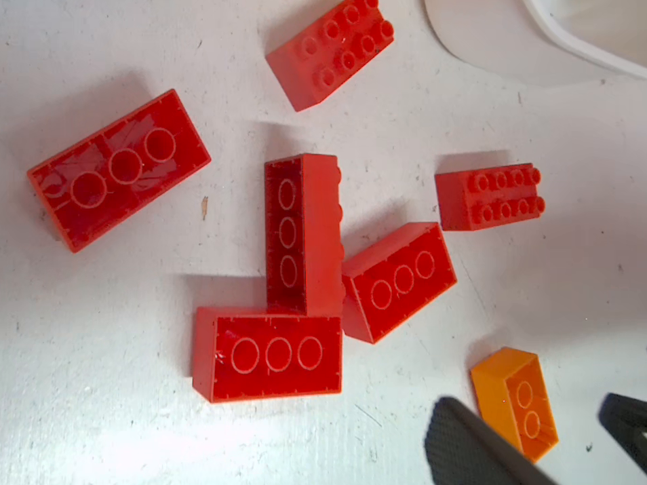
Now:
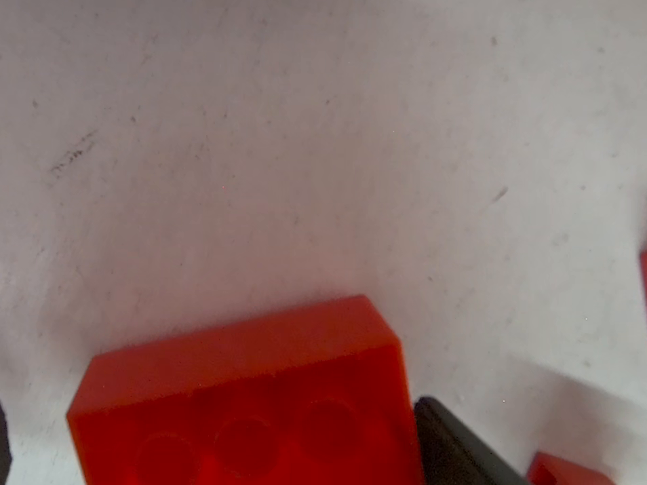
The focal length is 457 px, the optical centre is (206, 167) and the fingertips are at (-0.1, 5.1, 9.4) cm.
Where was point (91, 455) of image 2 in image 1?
[46, 194]
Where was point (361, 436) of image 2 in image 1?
[176, 144]
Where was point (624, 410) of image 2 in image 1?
[289, 130]
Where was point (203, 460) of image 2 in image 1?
[107, 180]
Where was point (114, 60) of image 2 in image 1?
out of view
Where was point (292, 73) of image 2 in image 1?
[86, 5]
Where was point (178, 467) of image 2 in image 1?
[94, 190]
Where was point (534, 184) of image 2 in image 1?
[212, 36]
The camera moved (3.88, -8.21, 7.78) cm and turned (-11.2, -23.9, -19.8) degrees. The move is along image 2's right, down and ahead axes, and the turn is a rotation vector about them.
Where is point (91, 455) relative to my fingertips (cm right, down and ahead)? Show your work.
Match in image 1: (46, 194)
Lens distortion: small
Corrected for the turn = (46, 194) rotated by (11.2, 23.9, 19.8) degrees = (254, 84)
Shift in y = 84 - 455 = -371 px
Pixels from centre = 84 - 167 = -83 px
Depth = (focal length * move down - pixels from centre * move ahead) / shift = (457 * (-8.21) - (-83) * 7.78) / (-371) = (-3751.97 - (-645.74)) / (-371) = -3106.23 / (-371) = 8.4 cm
Right of the camera: about -2.1 cm
Down from the camera: about 4.9 cm
From the fingertips = (right, down, depth) - fingertips = (-2.1, 4.9, 8.4) - (-0.1, 5.1, 9.4) = (-2.0, -0.2, -1.0) cm
If I closed now, would that point be between the fingertips? maybe
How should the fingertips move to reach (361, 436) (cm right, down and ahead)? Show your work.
Match in image 1: (176, 144)
Lens distortion: small
Corrected for the turn = (176, 144) rotated by (11.2, 23.9, 19.8) degrees = (400, 74)
Shift in y = 74 - 436 = -362 px
Pixels from centre = 74 - 167 = -93 px
Depth = (focal length * move down - pixels from centre * move ahead) / shift = (457 * (-8.21) - (-93) * 7.78) / (-362) = (-3751.97 - (-723.54)) / (-362) = -3028.43 / (-362) = 8.4 cm
Right of the camera: about 2.8 cm
Down from the camera: about 4.6 cm
From the fingertips = (right, down, depth) - fingertips = (2.8, 4.6, 8.4) - (-0.1, 5.1, 9.4) = (2.9, -0.5, -1.0) cm
If I closed now, would that point be between the fingertips? maybe
